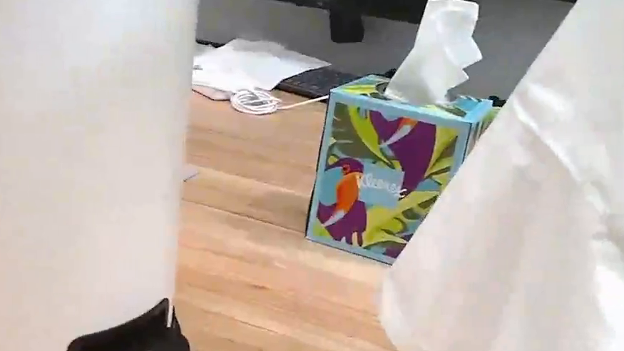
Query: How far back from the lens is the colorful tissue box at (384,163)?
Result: approx. 54.2 cm
